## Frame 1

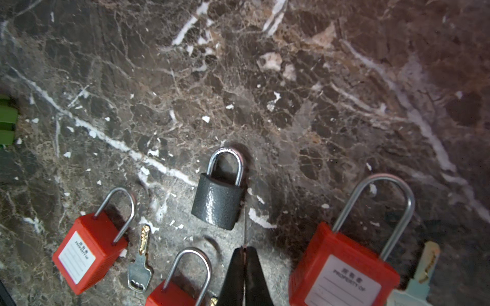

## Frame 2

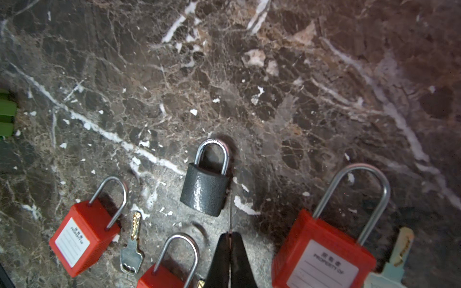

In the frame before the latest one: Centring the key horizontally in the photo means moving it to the right.
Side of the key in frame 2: left.
